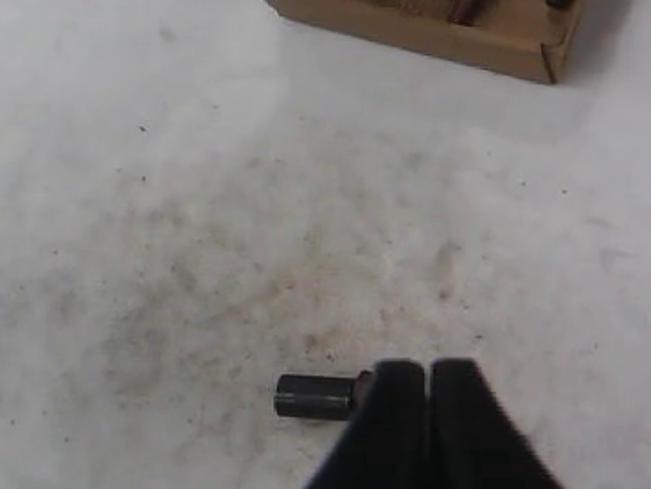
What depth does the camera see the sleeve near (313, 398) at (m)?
0.383 metres
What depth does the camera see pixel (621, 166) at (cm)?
37.5 centimetres
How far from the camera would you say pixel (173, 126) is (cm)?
46.0 centimetres
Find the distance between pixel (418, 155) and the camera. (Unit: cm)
41.0 centimetres
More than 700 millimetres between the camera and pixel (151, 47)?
no
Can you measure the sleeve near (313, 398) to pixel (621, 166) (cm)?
16.7 centimetres
